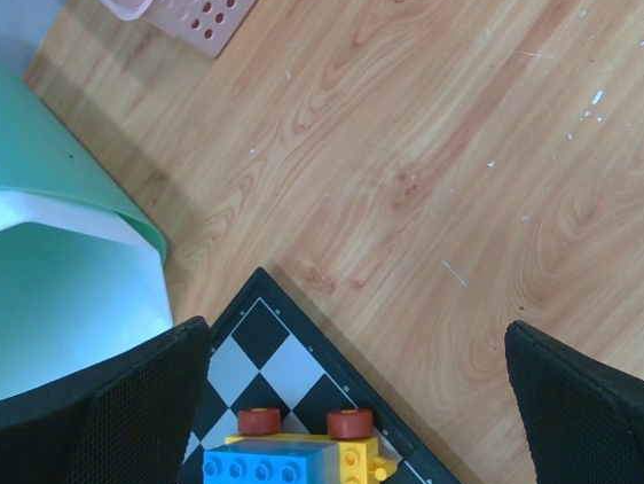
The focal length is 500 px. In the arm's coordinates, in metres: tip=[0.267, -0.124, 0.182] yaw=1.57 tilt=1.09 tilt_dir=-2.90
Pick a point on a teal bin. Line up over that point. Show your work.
Teal bin: at (14, 248)
Spot straight below the gripper: (475, 338)
Error right in the image ~ -0.414 m
Error up in the image ~ 0.077 m
Image right, in the arm's axes = (cos(yaw), sin(yaw)) = (cos(1.57), sin(1.57)) = (0.001, 1.000)
Image up, in the arm's axes = (-sin(yaw), cos(yaw)) = (-1.000, 0.001)
Move = error right * image right + error up * image up = -0.414 * (0.001, 1.000) + 0.077 * (-1.000, 0.001) = (-0.077, -0.414) m
New position = tip + move = (0.267, -0.124) + (-0.077, -0.414) = (0.190, -0.538) m
Distance to move = sqrt((-0.077)**2 + (-0.414)**2) = 0.421 m
Lined up already (within 0.02 m)? 0.421 >= 0.02, so no
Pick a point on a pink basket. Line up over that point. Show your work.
Pink basket: at (198, 13)
Spot straight below the gripper: (475, 338)
Error right in the image ~ -0.188 m
Error up in the image ~ 0.236 m
Image right, in the arm's axes = (cos(yaw), sin(yaw)) = (cos(1.57), sin(1.57)) = (0.001, 1.000)
Image up, in the arm's axes = (-sin(yaw), cos(yaw)) = (-1.000, 0.001)
Move = error right * image right + error up * image up = -0.188 * (0.001, 1.000) + 0.236 * (-1.000, 0.001) = (-0.236, -0.188) m
New position = tip + move = (0.267, -0.124) + (-0.236, -0.188) = (0.031, -0.312) m
Distance to move = sqrt((-0.236)**2 + (-0.188)**2) = 0.302 m
Lined up already (within 0.02 m)? 0.302 >= 0.02, so no
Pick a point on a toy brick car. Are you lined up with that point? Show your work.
Toy brick car: at (283, 477)
Spot straight below the gripper: (475, 338)
Error right in the image ~ -0.077 m
Error up in the image ~ -0.071 m
Image right, in the arm's axes = (cos(yaw), sin(yaw)) = (cos(1.57), sin(1.57)) = (0.001, 1.000)
Image up, in the arm's axes = (-sin(yaw), cos(yaw)) = (-1.000, 0.001)
Move = error right * image right + error up * image up = -0.077 * (0.001, 1.000) + (-0.071) * (-1.000, 0.001) = (0.071, -0.077) m
New position = tip + move = (0.267, -0.124) + (0.071, -0.077) = (0.338, -0.201) m
Distance to move = sqrt(0.071**2 + (-0.077)**2) = 0.105 m
Lined up (within 0.02 m)? 0.105 >= 0.02, so no
